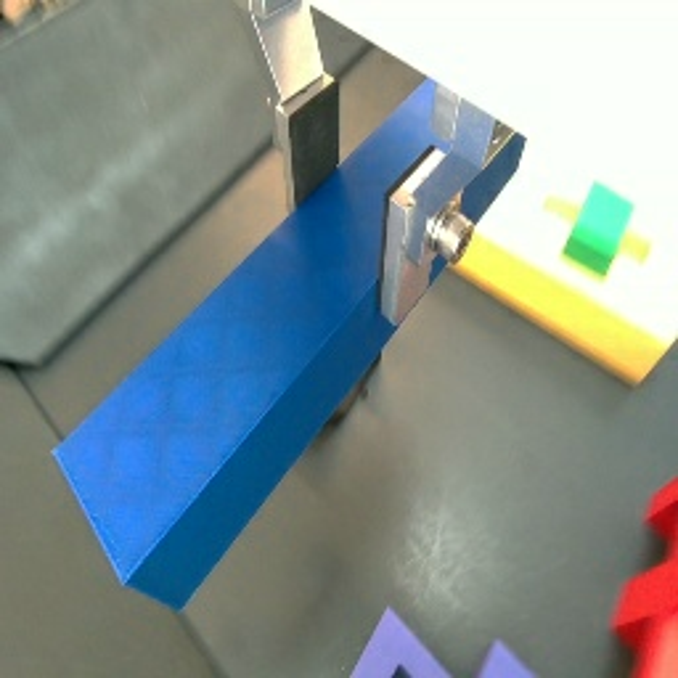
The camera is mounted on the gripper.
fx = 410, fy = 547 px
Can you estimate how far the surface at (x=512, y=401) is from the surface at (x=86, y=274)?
roughly 44.0 cm
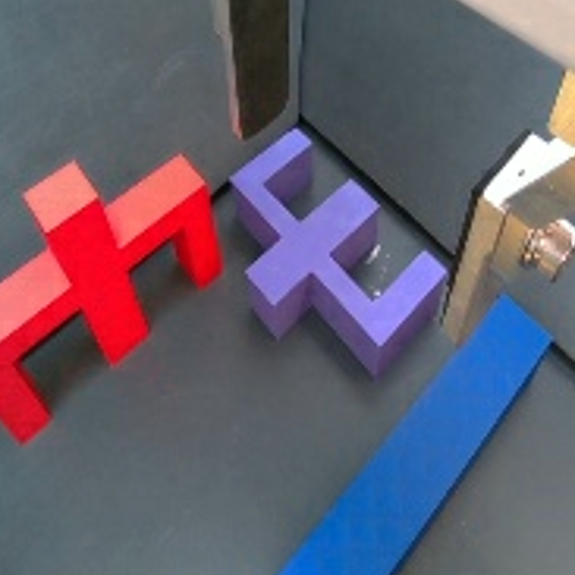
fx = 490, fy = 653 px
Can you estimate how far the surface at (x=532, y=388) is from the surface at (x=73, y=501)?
roughly 29.3 cm
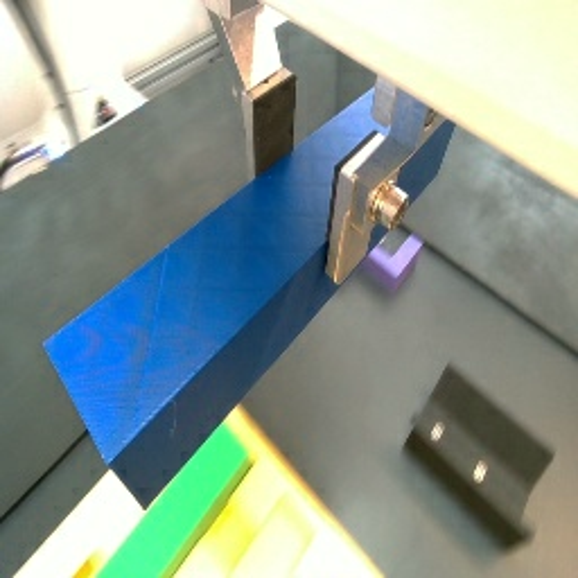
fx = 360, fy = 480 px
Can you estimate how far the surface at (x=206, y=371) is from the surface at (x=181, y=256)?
roughly 3.9 cm
